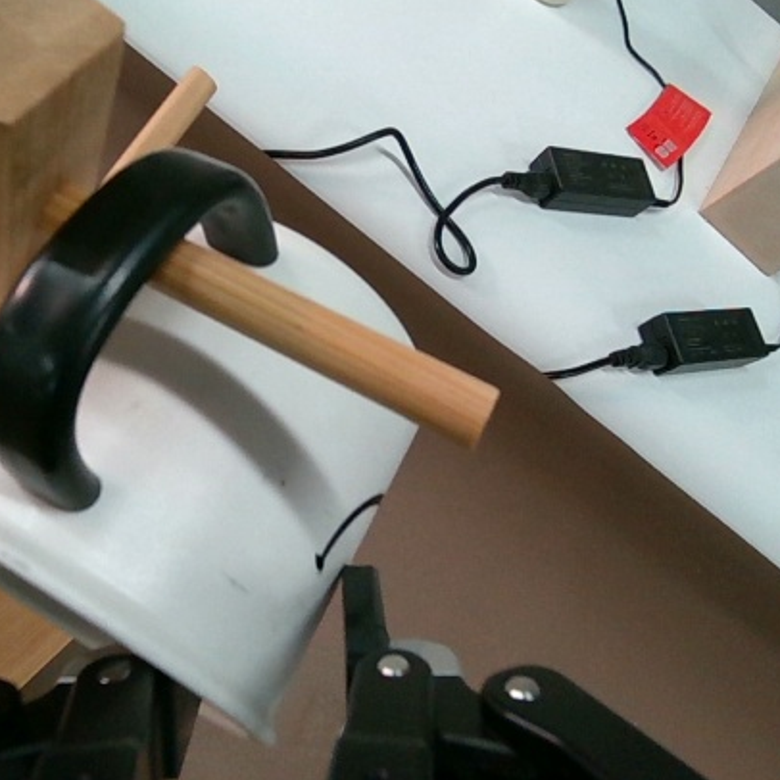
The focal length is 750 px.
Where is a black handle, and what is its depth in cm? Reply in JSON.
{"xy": [70, 298], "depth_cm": 10.1}
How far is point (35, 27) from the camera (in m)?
0.097
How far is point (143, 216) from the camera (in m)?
0.108
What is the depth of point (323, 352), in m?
0.107
